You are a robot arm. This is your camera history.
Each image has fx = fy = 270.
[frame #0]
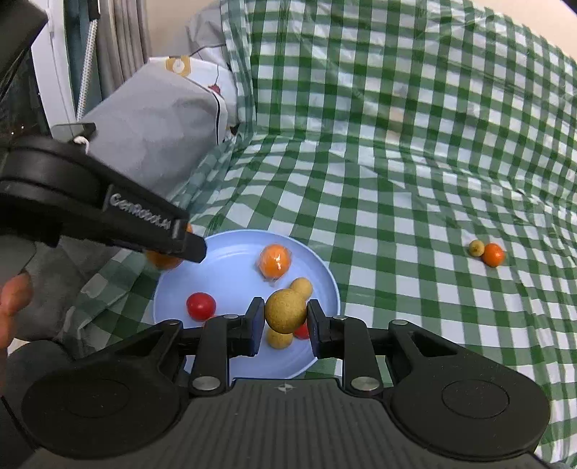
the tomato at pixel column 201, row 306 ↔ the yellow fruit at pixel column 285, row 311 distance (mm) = 166
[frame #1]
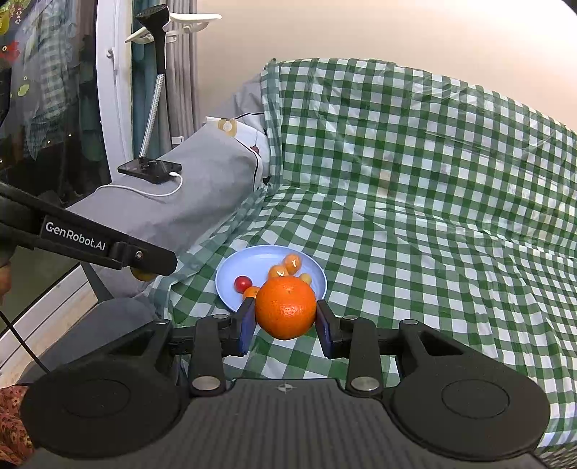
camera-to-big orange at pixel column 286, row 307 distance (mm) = 126
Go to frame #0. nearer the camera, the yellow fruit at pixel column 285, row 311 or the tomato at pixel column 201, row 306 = yellow fruit
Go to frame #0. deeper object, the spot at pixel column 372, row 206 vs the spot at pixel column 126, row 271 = spot at pixel column 372, row 206
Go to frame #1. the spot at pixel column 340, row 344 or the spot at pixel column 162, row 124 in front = spot at pixel column 340, row 344
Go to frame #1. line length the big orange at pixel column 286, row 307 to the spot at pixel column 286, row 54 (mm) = 1026
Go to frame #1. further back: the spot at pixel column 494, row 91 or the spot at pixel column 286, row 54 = spot at pixel column 286, row 54
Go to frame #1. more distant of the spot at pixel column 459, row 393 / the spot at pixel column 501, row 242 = spot at pixel column 501, row 242
